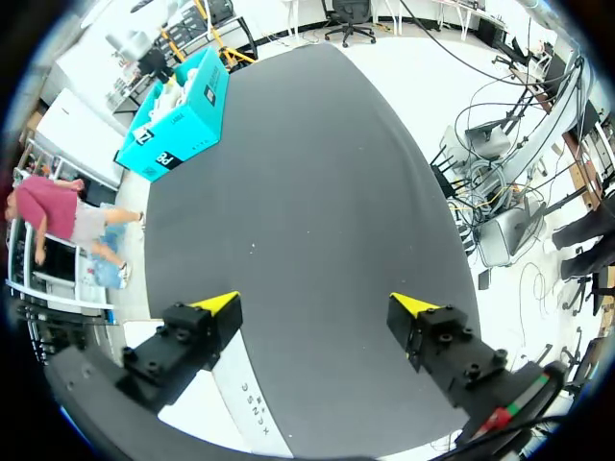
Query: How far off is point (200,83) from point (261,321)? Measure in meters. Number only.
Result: 0.561
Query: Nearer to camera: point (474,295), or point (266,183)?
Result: point (474,295)
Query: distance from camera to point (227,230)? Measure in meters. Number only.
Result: 0.369
